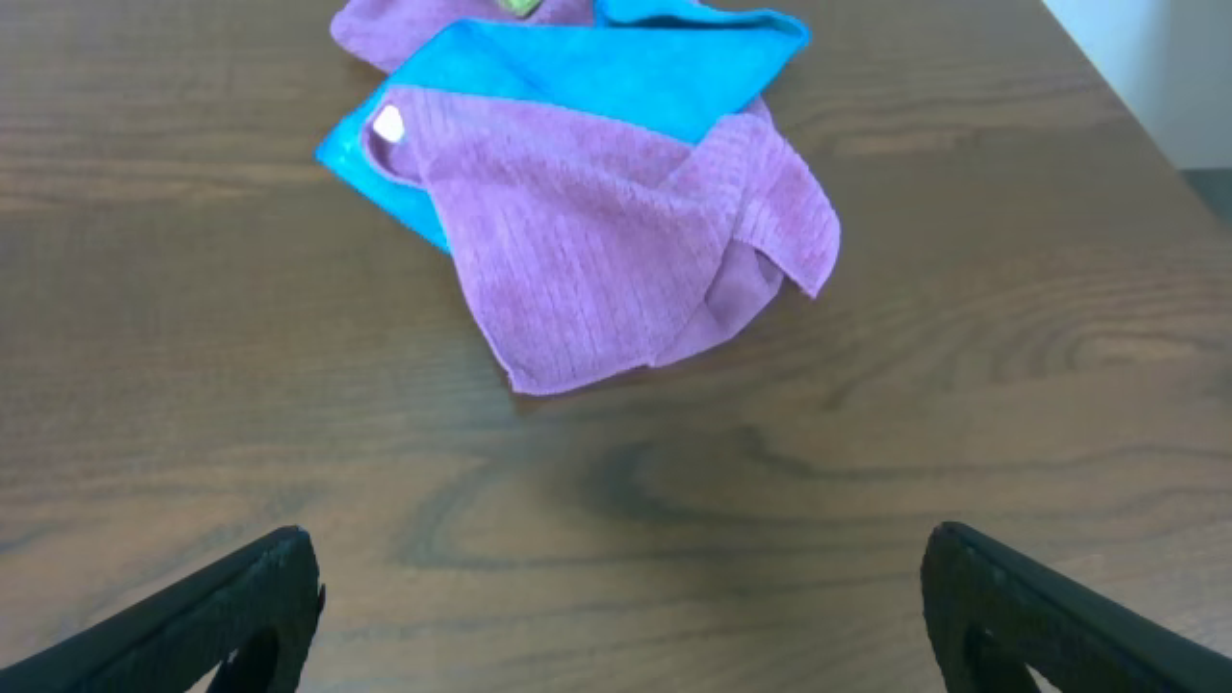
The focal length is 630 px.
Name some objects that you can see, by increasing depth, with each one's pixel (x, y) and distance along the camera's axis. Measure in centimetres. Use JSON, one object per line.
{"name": "purple cloth", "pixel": [586, 249], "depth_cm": 33.7}
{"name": "blue cloth", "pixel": [672, 68], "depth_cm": 38.5}

